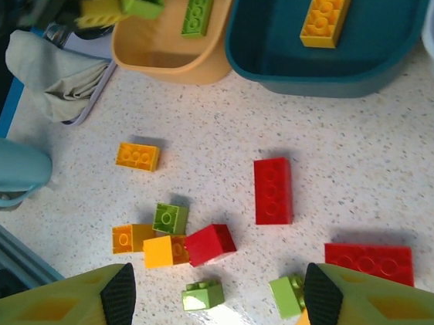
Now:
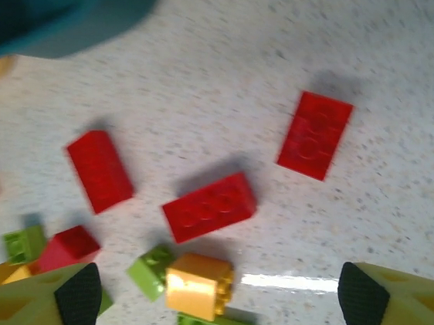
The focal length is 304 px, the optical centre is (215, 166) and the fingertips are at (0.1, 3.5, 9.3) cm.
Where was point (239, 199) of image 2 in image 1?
[405, 270]
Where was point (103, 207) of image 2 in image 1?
[265, 221]
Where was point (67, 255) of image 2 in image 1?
[219, 245]
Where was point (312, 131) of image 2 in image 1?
out of view
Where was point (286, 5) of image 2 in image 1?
out of view
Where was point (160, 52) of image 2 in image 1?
[368, 121]
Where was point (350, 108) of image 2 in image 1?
out of view
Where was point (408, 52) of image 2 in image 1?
out of view
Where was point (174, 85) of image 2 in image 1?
[371, 152]
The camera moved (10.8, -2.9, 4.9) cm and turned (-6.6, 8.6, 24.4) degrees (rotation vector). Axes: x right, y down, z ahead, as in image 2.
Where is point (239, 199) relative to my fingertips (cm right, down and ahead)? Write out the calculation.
Same point in image 1: (405, 270)
Lens distortion: small
Corrected for the turn = (405, 270) rotated by (6.6, -8.6, -24.4) degrees = (361, 157)
Shift in x = 361 - 239 = 122 px
Pixels from centre = 361 - 215 = 146 px
Depth = (focal length * move right - pixels from centre * move ahead) / shift = (304 * 10.8 - 146 * 4.9) / 122 = (3283.2 - 715.4) / 122 = 2567.8 / 122 = 21.0 cm
Right of the camera = (x - centre x) * depth / focal length = (239 - 215) * 21.0 / 304 = 1.7 cm
Down from the camera = (y - centre y) * depth / focal length = (199 - 166) * 21.0 / 304 = 2.3 cm
From the fingertips = (right, down, depth) - fingertips = (1.7, 2.3, 21.0) - (0.1, 3.5, 9.3) = (1.6, -1.2, 11.7) cm
Between the fingers? no
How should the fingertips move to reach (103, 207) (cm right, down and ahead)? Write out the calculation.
Same point in image 1: (265, 221)
Lens distortion: small
Corrected for the turn = (265, 221) rotated by (6.6, -8.6, -24.4) degrees = (230, 170)
Shift in x = 230 - 103 = 127 px
Pixels from centre = 230 - 215 = 15 px
Depth = (focal length * move right - pixels from centre * move ahead) / shift = (304 * 10.8 - 15 * 4.9) / 127 = (3283.2 - 73.5) / 127 = 3209.7 / 127 = 25.3 cm
Right of the camera = (x - centre x) * depth / focal length = (103 - 215) * 25.3 / 304 = -9.3 cm
Down from the camera = (y - centre y) * depth / focal length = (207 - 166) * 25.3 / 304 = 3.4 cm
From the fingertips = (right, down, depth) - fingertips = (-9.3, 3.4, 25.3) - (0.1, 3.5, 9.3) = (-9.4, -0.1, 16.0) cm
Between the fingers? no
